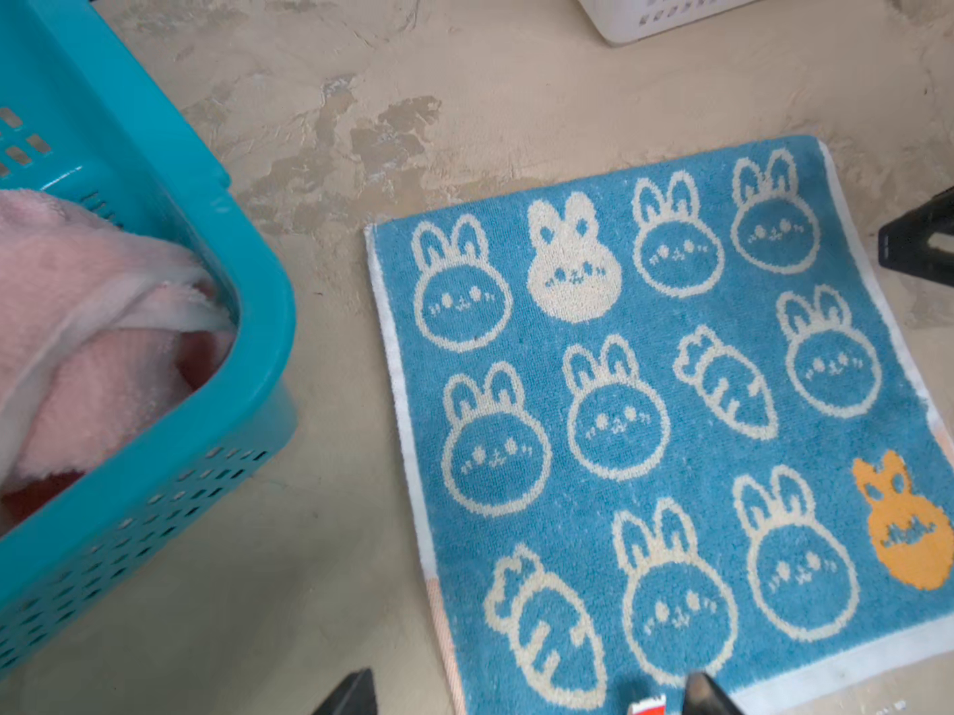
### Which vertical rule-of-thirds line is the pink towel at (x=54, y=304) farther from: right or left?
right

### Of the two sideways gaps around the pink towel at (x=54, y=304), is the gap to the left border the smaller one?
yes

